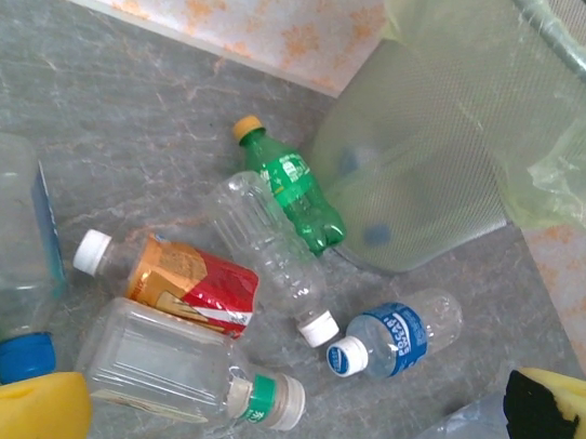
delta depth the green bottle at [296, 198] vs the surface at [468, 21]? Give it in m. 0.119 m
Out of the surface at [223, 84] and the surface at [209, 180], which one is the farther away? the surface at [223, 84]
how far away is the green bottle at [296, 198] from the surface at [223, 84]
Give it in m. 0.199 m
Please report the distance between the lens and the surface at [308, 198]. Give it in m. 0.417 m
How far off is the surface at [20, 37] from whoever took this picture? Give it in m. 0.397 m
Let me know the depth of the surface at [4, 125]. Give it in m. 0.346 m
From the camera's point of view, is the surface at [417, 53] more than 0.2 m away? yes
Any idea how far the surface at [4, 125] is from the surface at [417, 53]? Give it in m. 0.338 m
